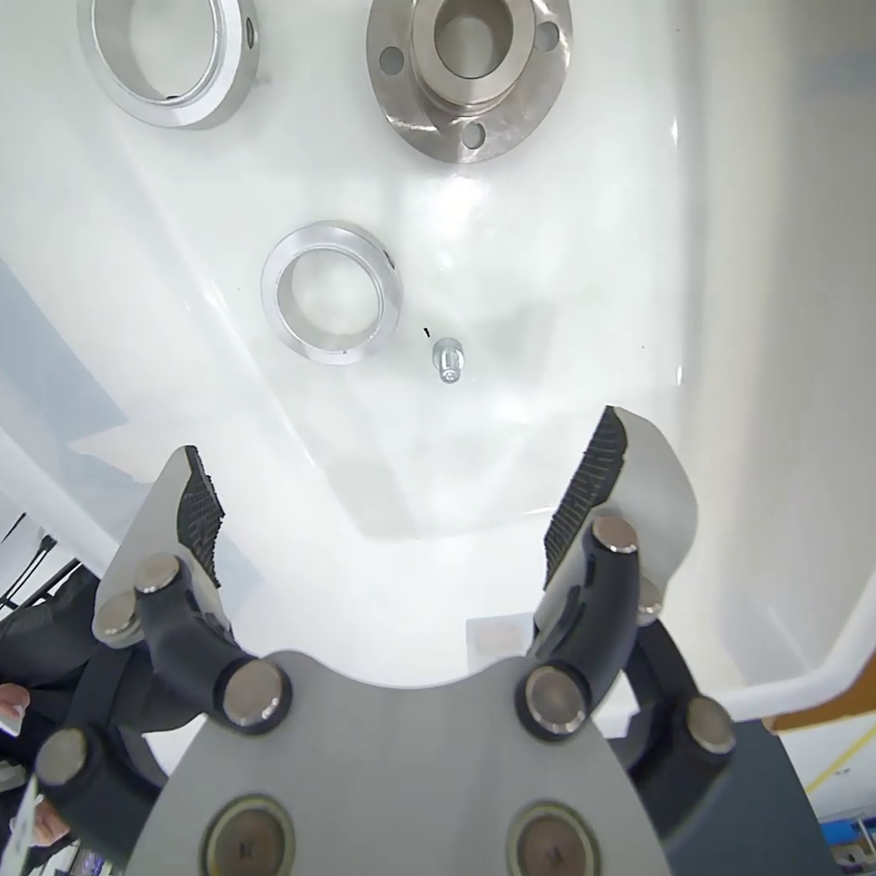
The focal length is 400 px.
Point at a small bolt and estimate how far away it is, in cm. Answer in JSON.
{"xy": [448, 361], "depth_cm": 15.9}
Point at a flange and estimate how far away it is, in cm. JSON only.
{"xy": [467, 75], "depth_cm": 9.9}
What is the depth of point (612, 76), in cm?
10.8
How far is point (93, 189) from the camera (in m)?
0.137
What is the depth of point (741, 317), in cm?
14.3
